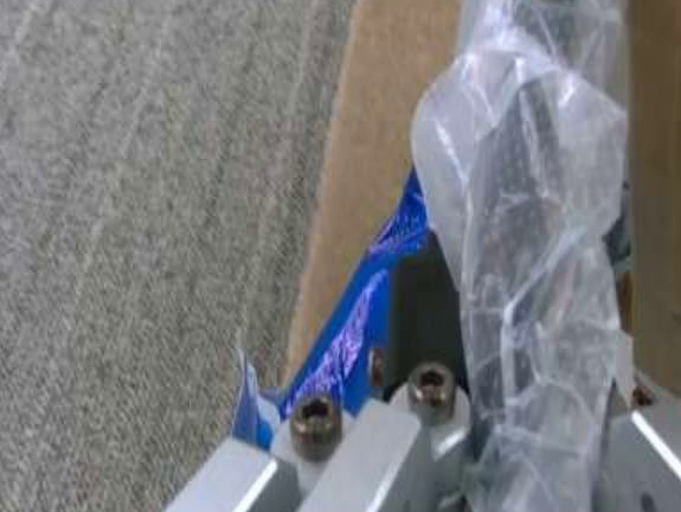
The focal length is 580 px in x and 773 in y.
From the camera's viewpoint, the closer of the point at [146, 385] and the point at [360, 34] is the point at [146, 385].
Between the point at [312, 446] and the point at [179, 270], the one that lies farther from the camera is the point at [179, 270].
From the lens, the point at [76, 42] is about 51.8cm away.
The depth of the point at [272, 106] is 50.1cm.
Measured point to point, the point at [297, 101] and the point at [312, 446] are 42.9cm apart.
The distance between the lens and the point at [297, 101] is 50.3cm.
